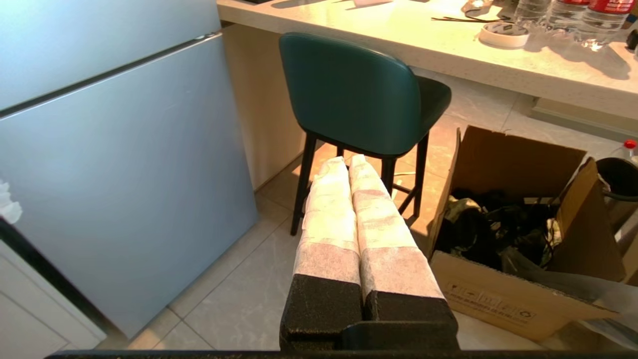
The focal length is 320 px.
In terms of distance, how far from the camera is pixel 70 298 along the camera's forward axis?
0.916m

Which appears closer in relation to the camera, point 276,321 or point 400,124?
point 400,124

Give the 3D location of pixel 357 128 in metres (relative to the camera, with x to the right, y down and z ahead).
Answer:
(0.096, -0.140, 0.846)

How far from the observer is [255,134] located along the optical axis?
49.98 inches

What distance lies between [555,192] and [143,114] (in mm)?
1330

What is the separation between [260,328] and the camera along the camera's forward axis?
107.0 centimetres

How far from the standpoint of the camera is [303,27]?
76.6cm

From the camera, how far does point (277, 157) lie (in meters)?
1.457

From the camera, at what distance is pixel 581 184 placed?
1.015 metres

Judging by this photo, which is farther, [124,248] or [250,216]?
[250,216]

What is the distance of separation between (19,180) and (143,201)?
277 millimetres

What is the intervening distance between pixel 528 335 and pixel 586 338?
0.555 feet

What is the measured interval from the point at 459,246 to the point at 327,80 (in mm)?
742

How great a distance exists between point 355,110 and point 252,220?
731 millimetres

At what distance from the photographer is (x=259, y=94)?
1.204 metres

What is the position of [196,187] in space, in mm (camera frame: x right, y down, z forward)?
(-394, 18, 1015)

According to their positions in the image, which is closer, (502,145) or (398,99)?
(398,99)

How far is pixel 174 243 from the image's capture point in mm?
1035

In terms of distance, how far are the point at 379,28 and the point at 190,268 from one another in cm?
98.0

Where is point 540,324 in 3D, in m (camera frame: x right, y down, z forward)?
(0.631, 0.411, 0.914)

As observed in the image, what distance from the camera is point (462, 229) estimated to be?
112.2cm
